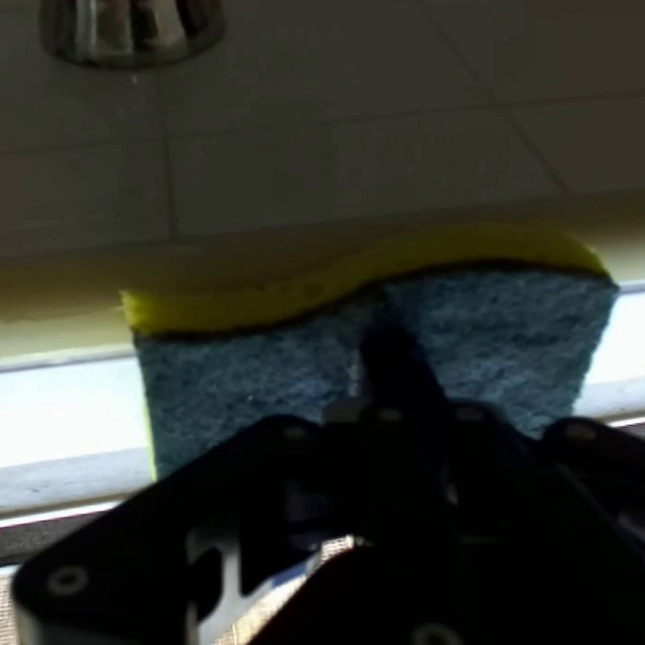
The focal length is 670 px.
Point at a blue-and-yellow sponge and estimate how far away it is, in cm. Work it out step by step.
Location: (494, 338)
Edges: (140, 371), (610, 315)
Apparent size = √((610 − 140)² + (371 − 315)²) = 473 px
Physical size ≈ 11.2 cm
Depth = focal length × physical size / apparent size = 670 × 11.2 / 473 = 15.9 cm
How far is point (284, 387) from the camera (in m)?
0.17
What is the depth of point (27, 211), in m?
0.18
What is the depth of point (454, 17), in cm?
26.4
